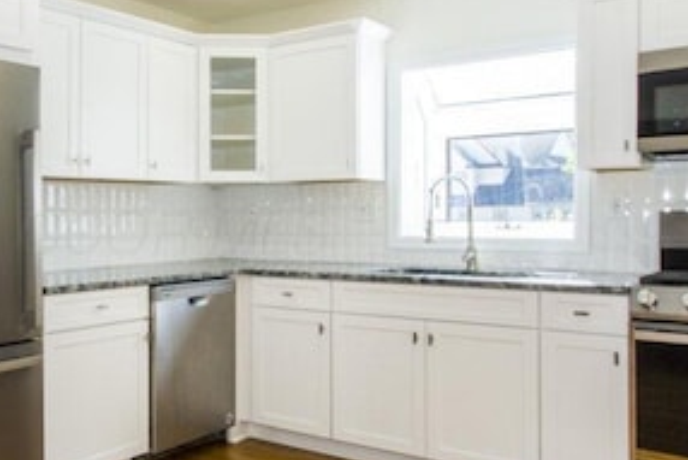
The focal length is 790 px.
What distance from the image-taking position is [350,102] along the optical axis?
166 inches

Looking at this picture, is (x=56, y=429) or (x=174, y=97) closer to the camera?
(x=56, y=429)

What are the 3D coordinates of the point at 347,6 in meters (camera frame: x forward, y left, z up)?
(4.62, 0.00, 1.28)

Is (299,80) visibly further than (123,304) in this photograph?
Yes

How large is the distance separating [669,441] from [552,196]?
4.37 ft

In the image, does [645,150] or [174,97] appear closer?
[645,150]

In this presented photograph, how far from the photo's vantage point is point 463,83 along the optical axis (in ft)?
14.4

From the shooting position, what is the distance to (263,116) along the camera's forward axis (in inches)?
174

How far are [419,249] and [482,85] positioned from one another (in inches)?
35.7

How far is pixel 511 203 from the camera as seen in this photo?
424cm

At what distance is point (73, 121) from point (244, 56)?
1.23 m

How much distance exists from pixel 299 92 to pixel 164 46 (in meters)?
0.77

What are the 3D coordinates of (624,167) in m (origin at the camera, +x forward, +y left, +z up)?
(3.63, -1.13, 0.26)

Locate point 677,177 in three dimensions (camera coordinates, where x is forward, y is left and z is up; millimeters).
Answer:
(3792, -1386, 228)

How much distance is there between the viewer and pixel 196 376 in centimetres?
386

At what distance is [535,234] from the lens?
4150 mm

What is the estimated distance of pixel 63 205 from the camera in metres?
3.88

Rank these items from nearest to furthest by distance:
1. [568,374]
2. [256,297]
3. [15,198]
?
[15,198], [568,374], [256,297]

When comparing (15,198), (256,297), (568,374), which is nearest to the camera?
(15,198)

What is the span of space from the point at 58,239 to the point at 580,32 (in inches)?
102

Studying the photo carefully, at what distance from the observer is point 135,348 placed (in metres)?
3.50

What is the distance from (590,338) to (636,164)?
0.77 m

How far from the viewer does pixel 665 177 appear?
3.82 meters
